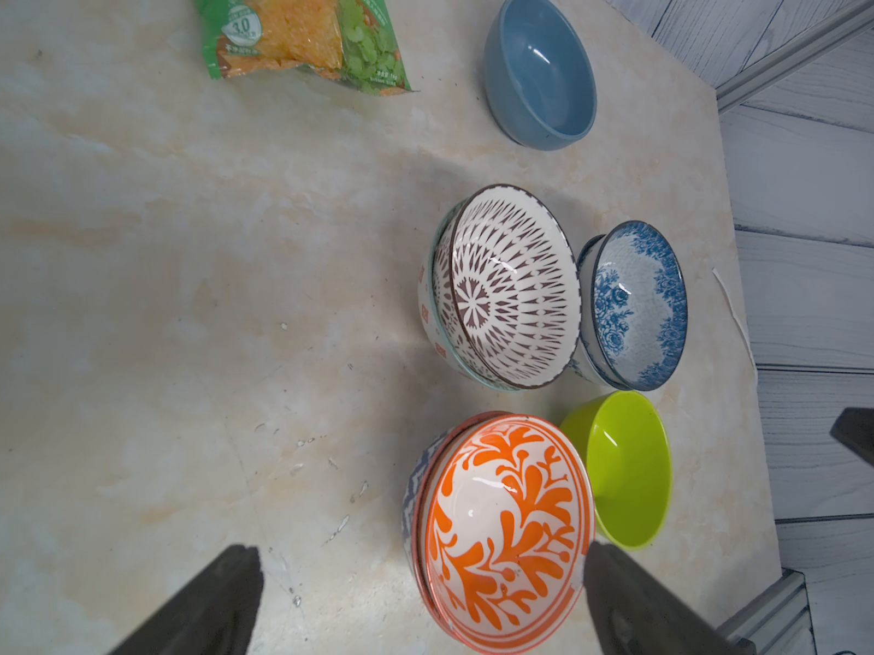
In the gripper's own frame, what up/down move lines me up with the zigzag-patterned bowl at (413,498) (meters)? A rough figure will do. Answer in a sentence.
Move the gripper 0.06m down.
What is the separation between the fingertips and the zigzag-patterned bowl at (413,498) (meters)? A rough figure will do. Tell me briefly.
Around 0.10m, I'd say.
